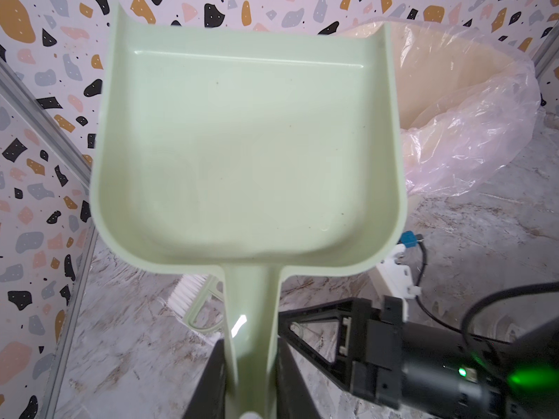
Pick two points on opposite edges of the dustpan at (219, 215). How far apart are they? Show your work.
Real size ≈ 11.5 cm
Opposite edges: (91, 208), (403, 227)
Size in pixels = sqrt((403 - 91)^2 + (227 - 208)^2) = 313 px
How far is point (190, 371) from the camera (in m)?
0.36
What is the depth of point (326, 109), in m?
0.12
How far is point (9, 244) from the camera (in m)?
0.41
